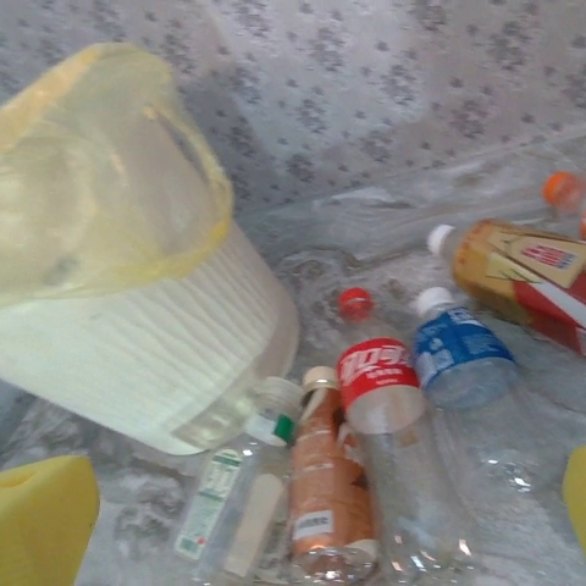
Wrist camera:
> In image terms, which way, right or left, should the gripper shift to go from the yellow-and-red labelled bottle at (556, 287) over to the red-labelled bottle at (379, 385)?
left
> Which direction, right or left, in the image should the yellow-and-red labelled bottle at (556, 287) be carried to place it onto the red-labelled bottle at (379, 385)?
left
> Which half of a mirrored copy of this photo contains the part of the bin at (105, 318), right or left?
right
